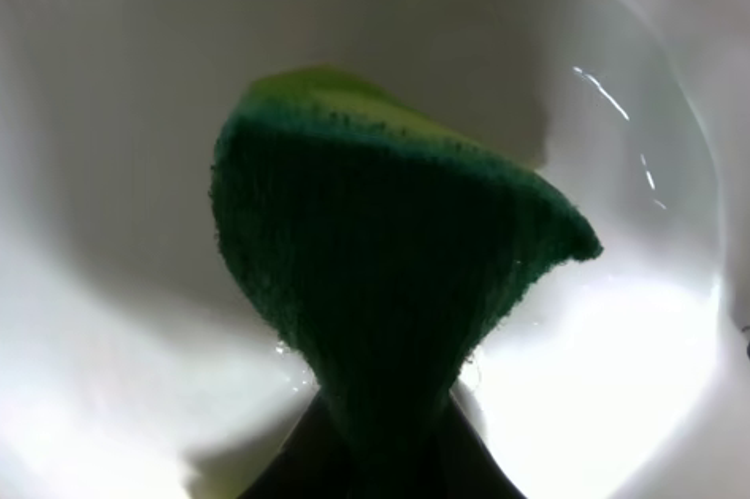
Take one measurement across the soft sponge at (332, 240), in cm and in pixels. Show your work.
Physical span ≈ 4.4 cm
Edge pixels: (214, 147), (471, 351)
Span in the image = √((471 − 214)² + (351 − 147)²) = 328 px
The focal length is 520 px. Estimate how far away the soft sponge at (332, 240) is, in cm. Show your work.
Depth = focal length × physical span / span in the image = 520 × 4.4 / 328 = 7.0 cm
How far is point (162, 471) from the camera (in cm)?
11.0
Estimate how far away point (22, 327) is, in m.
0.095
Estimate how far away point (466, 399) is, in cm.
11.3
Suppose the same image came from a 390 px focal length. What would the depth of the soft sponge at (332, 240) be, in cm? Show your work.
Depth = focal length × physical span / span in the image = 390 × 4.4 / 328 = 5.2 cm
